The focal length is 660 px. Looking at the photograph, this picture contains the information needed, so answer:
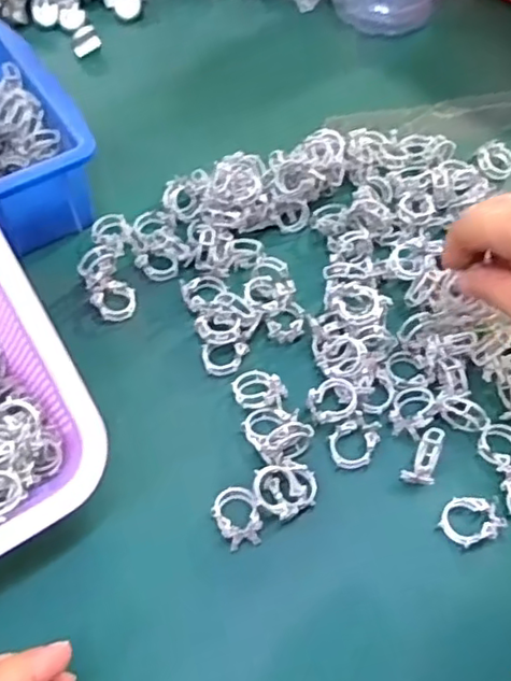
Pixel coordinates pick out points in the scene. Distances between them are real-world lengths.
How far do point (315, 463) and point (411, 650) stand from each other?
10.9 cm

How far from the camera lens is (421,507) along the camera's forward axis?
37.5cm

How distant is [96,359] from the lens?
417 mm

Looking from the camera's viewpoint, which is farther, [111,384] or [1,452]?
[111,384]

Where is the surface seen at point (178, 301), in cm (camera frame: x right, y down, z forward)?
(-5.3, -2.6, 44.8)

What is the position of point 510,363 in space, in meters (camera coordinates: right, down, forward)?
(0.151, 0.014, 0.398)

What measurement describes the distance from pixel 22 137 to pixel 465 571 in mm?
398

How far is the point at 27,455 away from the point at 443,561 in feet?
0.741

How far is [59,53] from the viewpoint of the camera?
59.8cm

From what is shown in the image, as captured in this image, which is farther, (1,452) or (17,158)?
(17,158)

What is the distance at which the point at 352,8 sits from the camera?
0.622 m

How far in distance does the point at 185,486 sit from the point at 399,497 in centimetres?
12.3

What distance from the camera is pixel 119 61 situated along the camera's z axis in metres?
0.599

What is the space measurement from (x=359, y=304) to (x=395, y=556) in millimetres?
158

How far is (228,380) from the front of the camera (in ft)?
1.355

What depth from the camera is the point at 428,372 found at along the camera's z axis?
0.415 m

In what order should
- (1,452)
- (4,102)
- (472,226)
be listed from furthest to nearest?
(4,102)
(472,226)
(1,452)

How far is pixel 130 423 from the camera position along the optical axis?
1.274 feet

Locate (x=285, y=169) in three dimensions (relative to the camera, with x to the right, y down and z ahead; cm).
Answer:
(2.1, -12.1, 47.7)

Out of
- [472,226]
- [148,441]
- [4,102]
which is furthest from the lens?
[4,102]

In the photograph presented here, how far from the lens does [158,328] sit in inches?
17.13

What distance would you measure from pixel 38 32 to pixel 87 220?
0.243m
